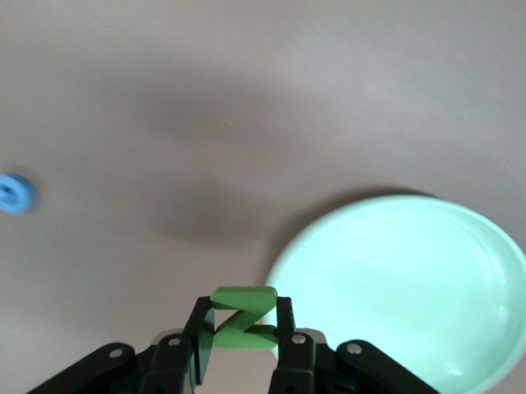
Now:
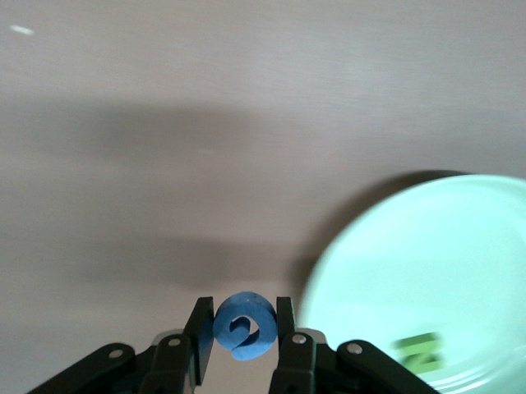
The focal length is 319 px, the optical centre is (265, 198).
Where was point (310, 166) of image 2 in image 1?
[308, 158]
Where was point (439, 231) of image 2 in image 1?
[406, 243]
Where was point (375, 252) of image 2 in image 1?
[346, 247]
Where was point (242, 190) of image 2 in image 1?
[246, 164]
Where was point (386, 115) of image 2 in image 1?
[385, 130]
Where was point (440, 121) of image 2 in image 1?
[431, 147]
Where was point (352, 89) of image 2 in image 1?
[360, 101]
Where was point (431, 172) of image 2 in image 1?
[411, 190]
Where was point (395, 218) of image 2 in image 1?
[370, 222]
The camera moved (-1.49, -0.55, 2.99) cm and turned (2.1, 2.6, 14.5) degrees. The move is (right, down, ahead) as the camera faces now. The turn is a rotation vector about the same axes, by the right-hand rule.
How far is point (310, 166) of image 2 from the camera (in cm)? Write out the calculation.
Same point in image 1: (308, 158)
Lens distortion: small
Without the rotation = (308, 158) rotated by (-2.1, -2.6, -14.5) degrees = (284, 162)
Parallax in x = 284 − 310 = -26 px
Pixels from centre = 284 − 265 = 19 px
Depth = (focal length × move right − pixels from centre × move ahead) / parallax = (319 × (-1.49) − 19 × 2.99) / (-26) = (-475.31 − 56.81) / (-26) = -532.12 / (-26) = 20.5 cm
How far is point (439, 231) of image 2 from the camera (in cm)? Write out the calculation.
Same point in image 1: (406, 243)
Lens distortion: small
Without the rotation = (406, 243) rotated by (-2.1, -2.6, -14.5) degrees = (398, 219)
Parallax in x = 398 − 439 = -41 px
Pixels from centre = 398 − 265 = 133 px
Depth = (focal length × move right − pixels from centre × move ahead) / parallax = (319 × (-1.49) − 133 × 2.99) / (-41) = (-475.31 − 397.67) / (-41) = -872.98 / (-41) = 21.3 cm
